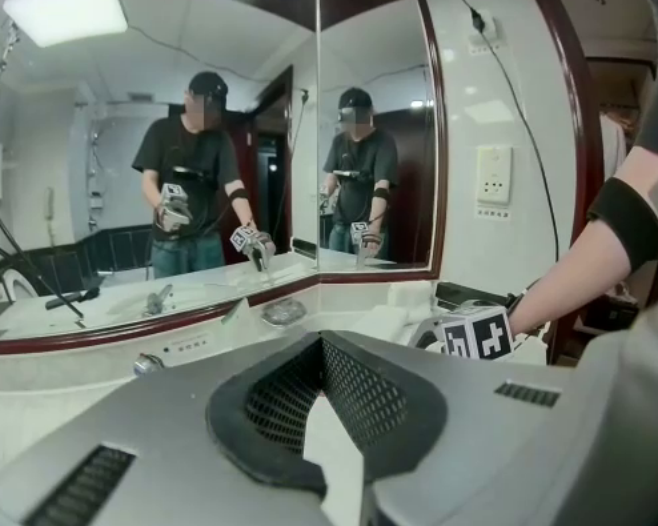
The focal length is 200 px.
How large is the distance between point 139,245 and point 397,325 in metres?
2.563

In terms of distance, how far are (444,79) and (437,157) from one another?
0.257 metres

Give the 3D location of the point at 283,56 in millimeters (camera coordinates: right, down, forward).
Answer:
(-285, -1319, 861)

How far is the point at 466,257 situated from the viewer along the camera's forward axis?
1.760 ft

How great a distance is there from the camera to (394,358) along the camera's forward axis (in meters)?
0.084

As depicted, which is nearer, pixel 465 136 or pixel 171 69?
pixel 465 136

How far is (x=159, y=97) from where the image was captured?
1.084m

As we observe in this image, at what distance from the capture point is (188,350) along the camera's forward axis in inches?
14.83

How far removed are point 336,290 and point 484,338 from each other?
429 millimetres

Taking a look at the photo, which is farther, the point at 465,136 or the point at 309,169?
the point at 309,169

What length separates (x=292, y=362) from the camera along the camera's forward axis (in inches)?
3.43

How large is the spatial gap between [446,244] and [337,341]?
596mm

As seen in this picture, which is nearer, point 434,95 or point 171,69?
point 434,95

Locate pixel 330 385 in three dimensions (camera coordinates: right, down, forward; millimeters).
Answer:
(2, 66, 103)

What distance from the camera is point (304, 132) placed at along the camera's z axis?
2.944 ft

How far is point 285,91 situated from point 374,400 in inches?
55.59

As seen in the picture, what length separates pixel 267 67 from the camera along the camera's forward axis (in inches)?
38.88

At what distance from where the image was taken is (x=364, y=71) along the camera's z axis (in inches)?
25.13

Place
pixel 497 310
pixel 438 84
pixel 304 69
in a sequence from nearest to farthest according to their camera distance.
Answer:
1. pixel 497 310
2. pixel 438 84
3. pixel 304 69

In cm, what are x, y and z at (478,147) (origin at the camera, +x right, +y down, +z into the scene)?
(41.7, -29.8, 42.0)

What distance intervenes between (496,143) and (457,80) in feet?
0.732

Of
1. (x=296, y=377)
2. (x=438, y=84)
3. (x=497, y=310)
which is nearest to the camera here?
(x=296, y=377)

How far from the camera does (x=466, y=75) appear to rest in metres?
0.357
